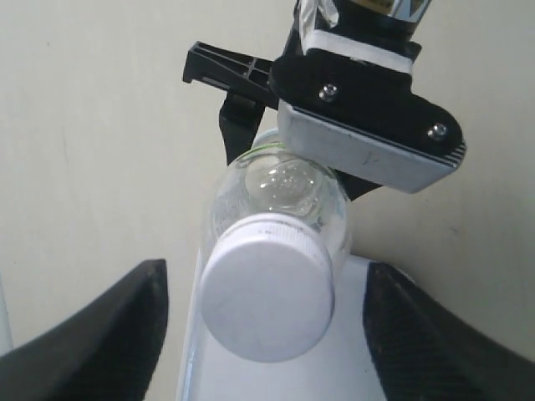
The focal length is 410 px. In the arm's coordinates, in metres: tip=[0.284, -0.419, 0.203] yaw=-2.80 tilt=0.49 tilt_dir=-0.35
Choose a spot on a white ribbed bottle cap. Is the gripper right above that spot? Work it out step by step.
White ribbed bottle cap: at (268, 296)
Spot straight below the gripper: (271, 292)
Error right in the picture ~ 0.003 m
Error up in the picture ~ 0.002 m
Picture right, in the arm's axes = (cos(yaw), sin(yaw)) = (cos(-2.80), sin(-2.80)) = (-0.942, -0.335)
Picture up, in the arm's axes = (-sin(yaw), cos(yaw)) = (0.335, -0.942)
Move = error right * picture right + error up * picture up = 0.003 * (-0.942, -0.335) + 0.002 * (0.335, -0.942) = (-0.002, -0.003) m
New position = tip + move = (0.284, -0.419) + (-0.002, -0.003) = (0.282, -0.422) m
Distance to move = sqrt((-0.002)**2 + (-0.003)**2) = 0.004 m
Lined up (within 0.02 m)? 0.004 < 0.02, so yes
